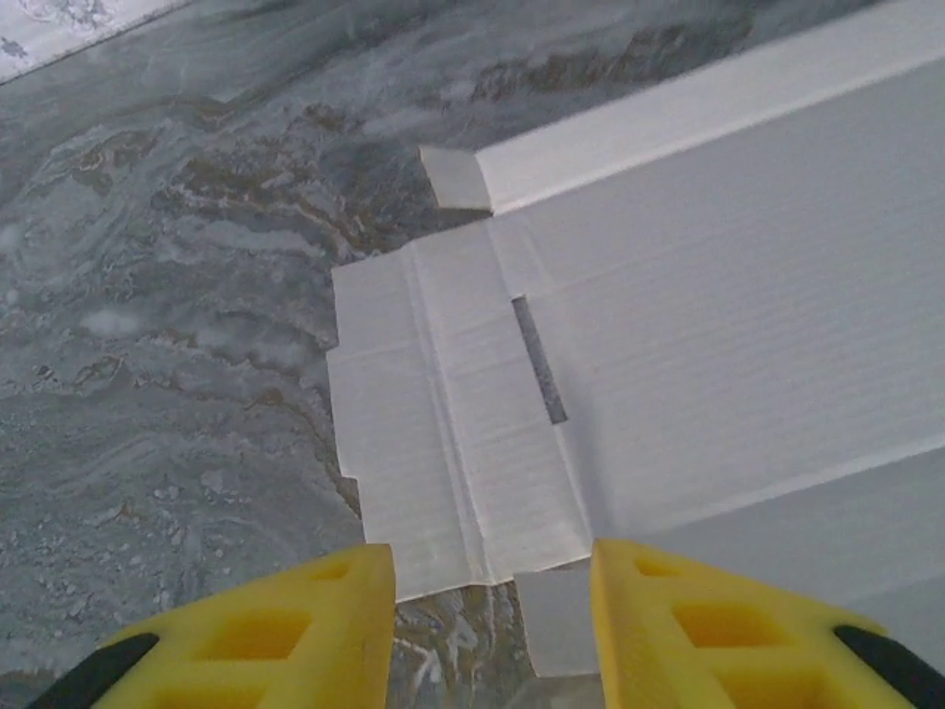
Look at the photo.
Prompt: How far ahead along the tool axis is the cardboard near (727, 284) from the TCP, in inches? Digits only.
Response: 4.4

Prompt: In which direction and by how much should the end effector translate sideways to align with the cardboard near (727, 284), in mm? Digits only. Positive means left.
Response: -78

